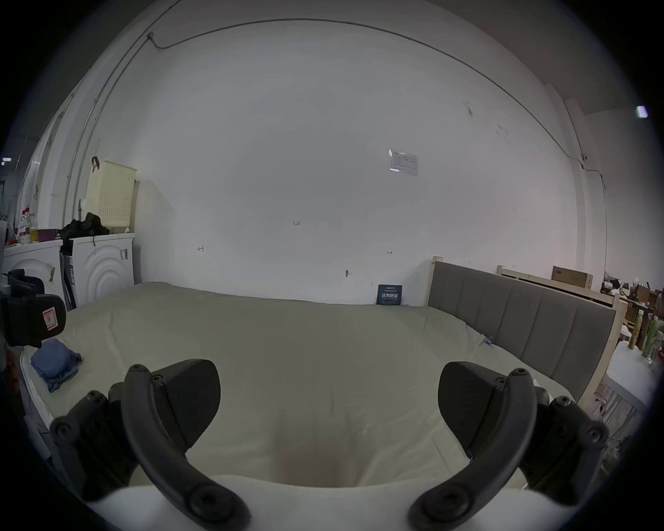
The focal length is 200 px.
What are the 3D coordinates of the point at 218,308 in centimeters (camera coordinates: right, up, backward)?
(-56.7, -21.5, -86.3)

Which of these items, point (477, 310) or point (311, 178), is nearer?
point (477, 310)

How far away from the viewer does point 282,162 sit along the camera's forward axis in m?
1.102

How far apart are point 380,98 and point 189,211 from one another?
5.258ft

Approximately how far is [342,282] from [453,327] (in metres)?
0.712

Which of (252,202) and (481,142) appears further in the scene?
(481,142)

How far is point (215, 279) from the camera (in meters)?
1.154

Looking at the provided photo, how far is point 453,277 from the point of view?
100.1 centimetres

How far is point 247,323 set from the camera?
2.519 ft

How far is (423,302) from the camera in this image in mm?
1337

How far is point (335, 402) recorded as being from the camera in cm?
40.3

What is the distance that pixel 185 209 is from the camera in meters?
1.065

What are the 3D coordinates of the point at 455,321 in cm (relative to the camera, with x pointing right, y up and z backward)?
(63.3, -28.5, -85.1)

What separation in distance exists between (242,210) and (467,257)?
5.544 ft

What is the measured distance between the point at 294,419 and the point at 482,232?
1.793 meters

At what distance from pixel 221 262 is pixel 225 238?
15.9cm

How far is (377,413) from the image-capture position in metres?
0.367

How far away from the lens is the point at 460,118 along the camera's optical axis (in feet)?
3.838

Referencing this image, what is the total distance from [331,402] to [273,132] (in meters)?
1.424

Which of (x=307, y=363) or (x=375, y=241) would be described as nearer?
(x=307, y=363)

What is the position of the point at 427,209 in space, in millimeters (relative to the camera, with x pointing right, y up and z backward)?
(675, 398, -1250)

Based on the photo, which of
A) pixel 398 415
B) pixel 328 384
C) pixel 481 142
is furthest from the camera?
pixel 481 142

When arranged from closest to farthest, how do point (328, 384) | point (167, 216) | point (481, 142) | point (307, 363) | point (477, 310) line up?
1. point (328, 384)
2. point (307, 363)
3. point (477, 310)
4. point (167, 216)
5. point (481, 142)
